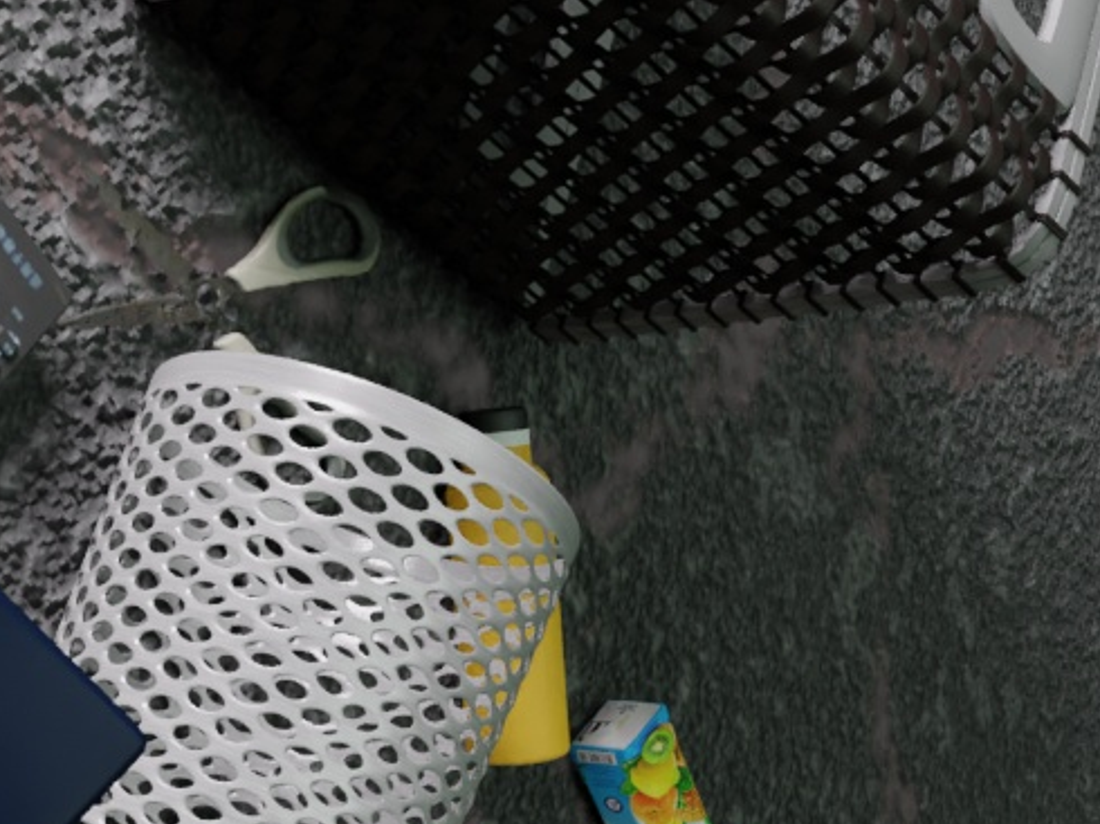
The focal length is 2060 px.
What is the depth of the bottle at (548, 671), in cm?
84.8
